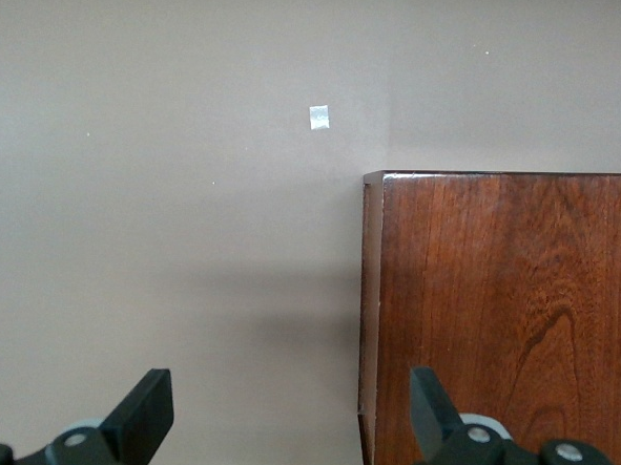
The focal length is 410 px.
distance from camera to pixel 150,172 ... 54.8 cm
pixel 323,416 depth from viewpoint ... 57.9 cm
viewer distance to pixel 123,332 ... 57.6 cm
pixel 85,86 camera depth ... 53.9 cm
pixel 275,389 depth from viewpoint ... 57.7 cm
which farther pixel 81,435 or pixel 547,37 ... pixel 547,37
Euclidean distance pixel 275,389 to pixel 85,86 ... 49.0 cm
